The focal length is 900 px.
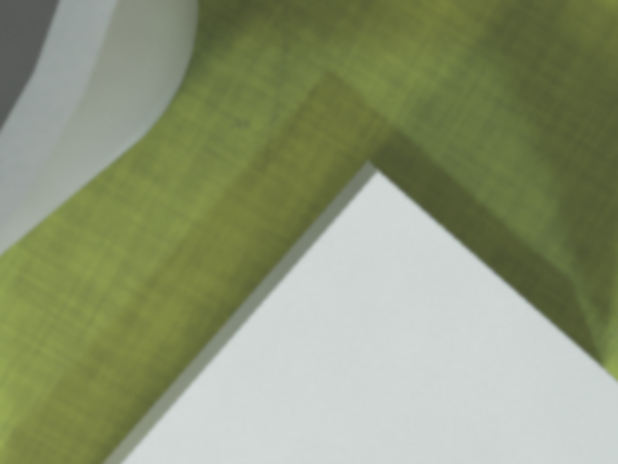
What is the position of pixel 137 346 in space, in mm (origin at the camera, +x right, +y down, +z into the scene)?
(-29, 20, 159)

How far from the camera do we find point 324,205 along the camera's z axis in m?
0.155

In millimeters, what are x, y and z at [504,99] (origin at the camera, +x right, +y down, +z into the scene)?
(34, -23, 152)

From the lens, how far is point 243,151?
15.4 cm

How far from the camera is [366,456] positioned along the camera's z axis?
0.395 feet

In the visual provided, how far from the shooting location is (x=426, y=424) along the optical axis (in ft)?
0.392

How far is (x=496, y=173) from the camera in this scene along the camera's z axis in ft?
0.503

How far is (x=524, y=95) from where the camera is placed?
0.151 meters

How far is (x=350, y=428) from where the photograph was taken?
0.120 meters

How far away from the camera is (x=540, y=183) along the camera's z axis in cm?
15.3

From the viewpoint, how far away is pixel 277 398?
120mm
